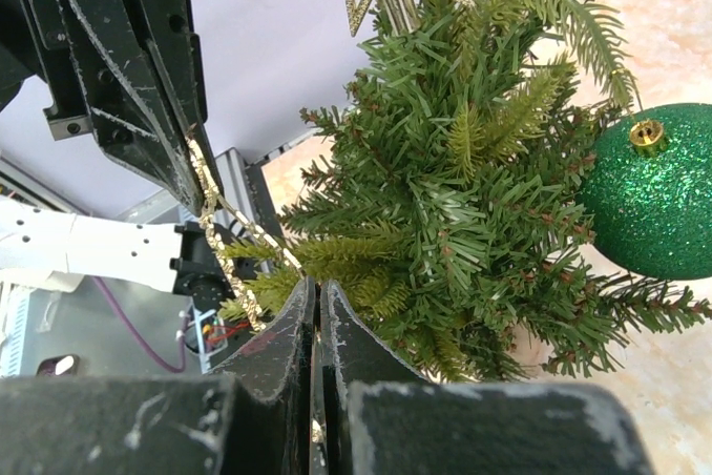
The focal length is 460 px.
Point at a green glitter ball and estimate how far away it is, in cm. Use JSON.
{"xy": [683, 204], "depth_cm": 17.0}
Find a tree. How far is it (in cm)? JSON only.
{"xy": [438, 218], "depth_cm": 21.4}
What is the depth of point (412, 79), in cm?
18.2
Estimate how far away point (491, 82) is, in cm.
18.4
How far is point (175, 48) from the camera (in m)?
0.19
